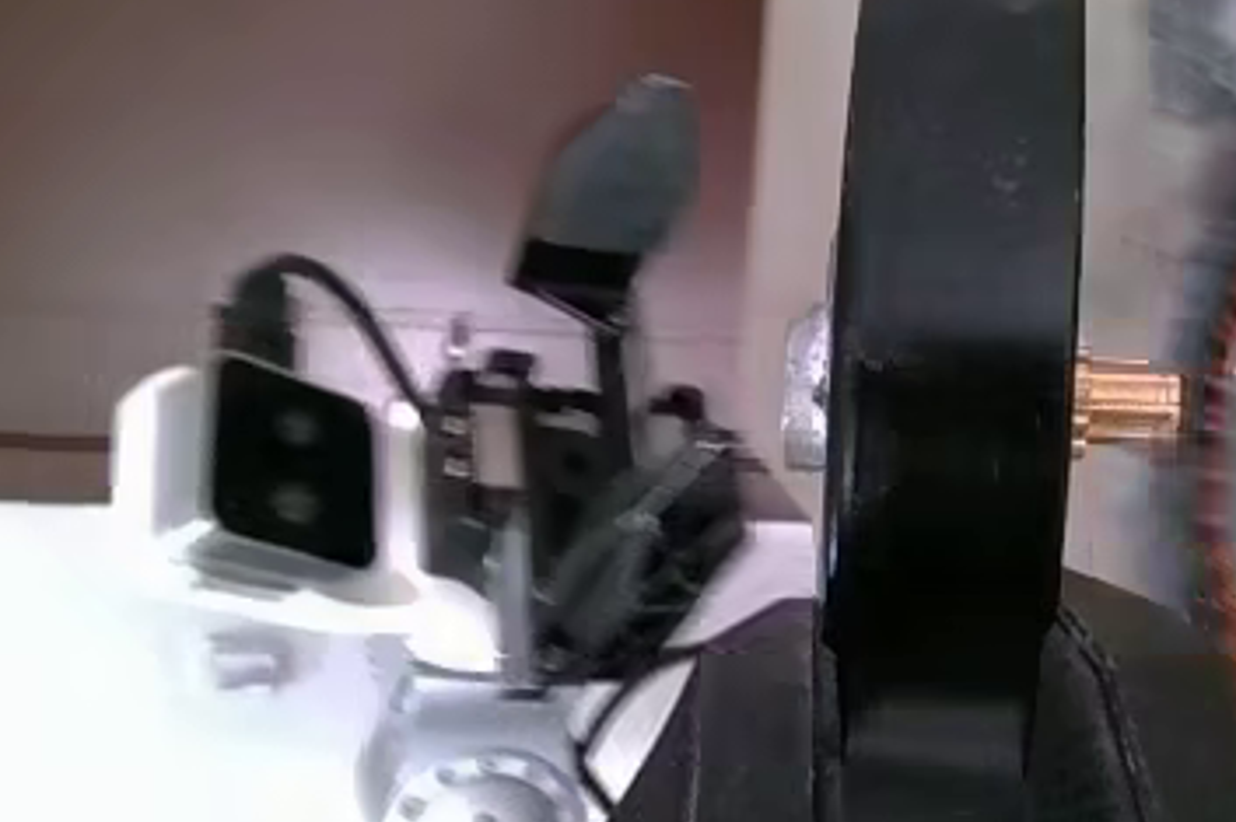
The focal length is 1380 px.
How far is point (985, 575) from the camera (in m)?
0.087
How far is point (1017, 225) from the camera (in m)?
0.084
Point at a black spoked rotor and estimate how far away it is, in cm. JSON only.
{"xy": [964, 152], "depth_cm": 8.7}
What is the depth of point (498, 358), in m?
0.304
